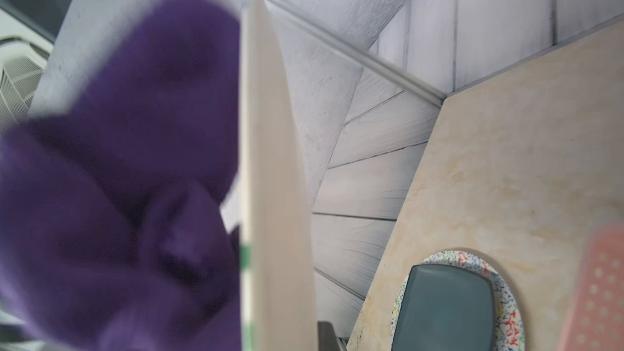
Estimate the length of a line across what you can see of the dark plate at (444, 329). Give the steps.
True span ≈ 16.9 cm
Edge pixels: (398, 319), (493, 342)
Apparent span = √((493 − 398)² + (342 − 319)²) = 98 px
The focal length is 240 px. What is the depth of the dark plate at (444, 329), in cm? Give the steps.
Distance = focal length × true span ÷ apparent span = 240 × 16.9 ÷ 98 = 41.4 cm
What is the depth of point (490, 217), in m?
0.41
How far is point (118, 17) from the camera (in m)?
0.55
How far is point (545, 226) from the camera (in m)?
0.34
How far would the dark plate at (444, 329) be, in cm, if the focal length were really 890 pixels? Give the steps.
Distance = focal length × true span ÷ apparent span = 890 × 16.9 ÷ 98 = 153.5 cm
